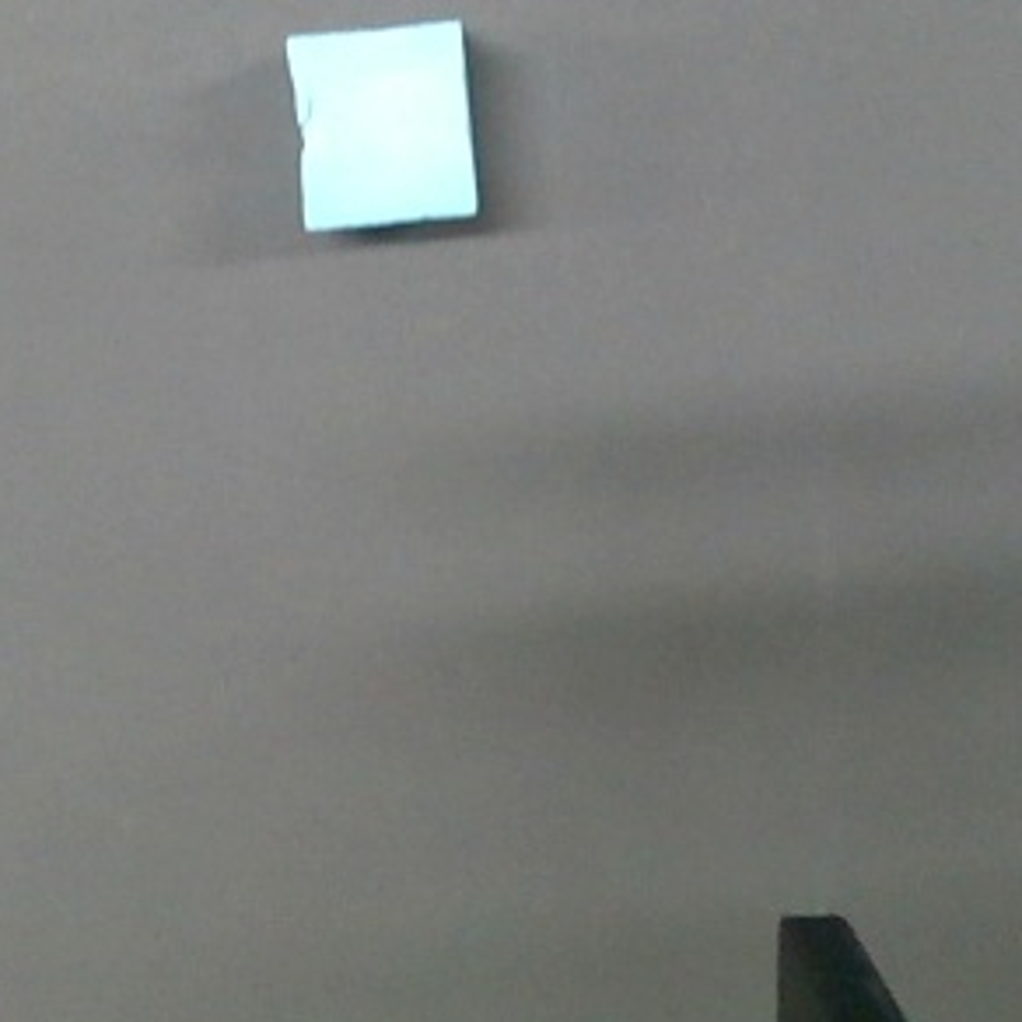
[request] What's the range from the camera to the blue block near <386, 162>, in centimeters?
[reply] Depth: 45.6cm.
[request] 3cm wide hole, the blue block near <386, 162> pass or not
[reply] no
